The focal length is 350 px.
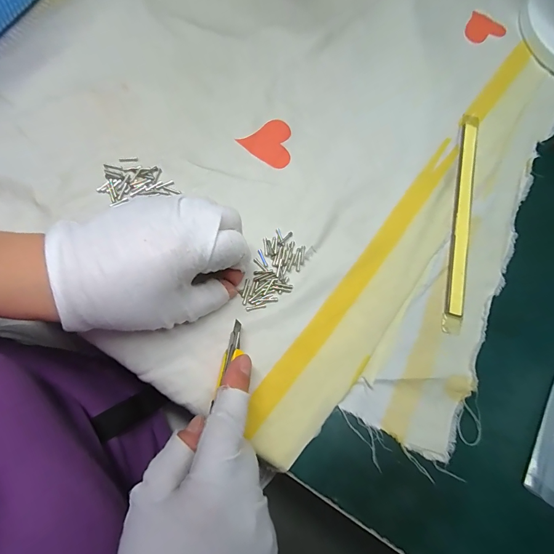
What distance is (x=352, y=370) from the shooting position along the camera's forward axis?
0.251 m

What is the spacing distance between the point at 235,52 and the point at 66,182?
7.59 inches

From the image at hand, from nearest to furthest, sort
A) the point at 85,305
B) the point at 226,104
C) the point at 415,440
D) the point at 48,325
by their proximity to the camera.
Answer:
the point at 85,305
the point at 415,440
the point at 226,104
the point at 48,325

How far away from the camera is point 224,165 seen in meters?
0.289

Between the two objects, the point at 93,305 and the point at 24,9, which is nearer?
the point at 93,305

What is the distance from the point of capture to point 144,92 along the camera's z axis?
301mm

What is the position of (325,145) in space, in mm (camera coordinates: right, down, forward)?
(43, -115, 305)

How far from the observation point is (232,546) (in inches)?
6.53

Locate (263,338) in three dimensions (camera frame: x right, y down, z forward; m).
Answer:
(-0.010, 0.045, 0.252)

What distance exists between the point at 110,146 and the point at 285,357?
218 mm

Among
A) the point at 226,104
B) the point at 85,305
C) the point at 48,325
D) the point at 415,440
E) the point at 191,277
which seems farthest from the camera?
the point at 48,325

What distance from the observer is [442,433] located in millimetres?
244

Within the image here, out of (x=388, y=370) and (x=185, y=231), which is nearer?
(x=185, y=231)

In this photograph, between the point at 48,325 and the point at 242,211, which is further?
the point at 48,325

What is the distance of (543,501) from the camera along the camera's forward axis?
238 millimetres

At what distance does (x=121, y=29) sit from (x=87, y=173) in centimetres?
15.3

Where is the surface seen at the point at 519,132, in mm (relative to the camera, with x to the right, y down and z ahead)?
(227, -135, 326)

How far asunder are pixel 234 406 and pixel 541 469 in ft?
0.721

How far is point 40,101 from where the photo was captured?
0.288 m

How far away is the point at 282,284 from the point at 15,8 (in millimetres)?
337

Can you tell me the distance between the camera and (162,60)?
1.023 feet

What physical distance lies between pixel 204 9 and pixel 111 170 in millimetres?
191

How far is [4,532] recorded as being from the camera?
6.35 inches
